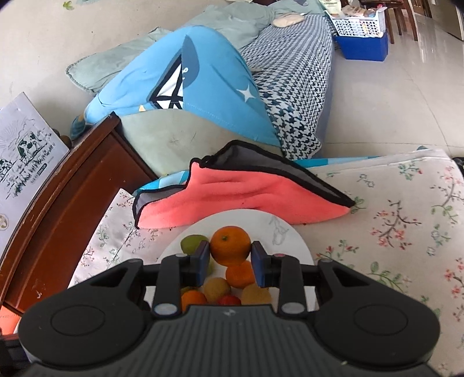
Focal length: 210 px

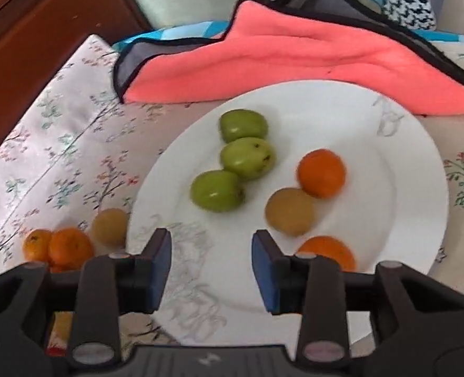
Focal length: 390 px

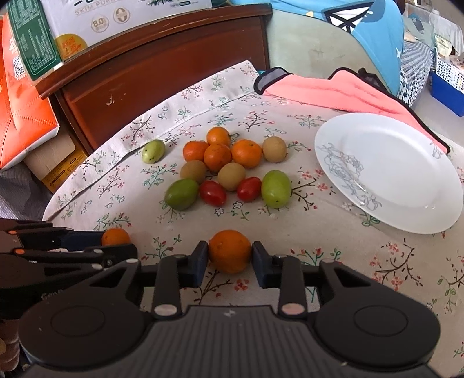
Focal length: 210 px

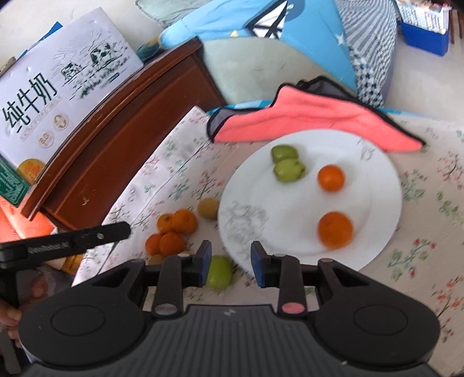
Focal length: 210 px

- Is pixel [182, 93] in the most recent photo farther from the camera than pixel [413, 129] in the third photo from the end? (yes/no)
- Yes.
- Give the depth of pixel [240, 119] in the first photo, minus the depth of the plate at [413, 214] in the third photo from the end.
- 9.2 centimetres.
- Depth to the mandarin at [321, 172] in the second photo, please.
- Around 22.3 centimetres.
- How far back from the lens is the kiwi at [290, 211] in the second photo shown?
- Around 21.6 centimetres.
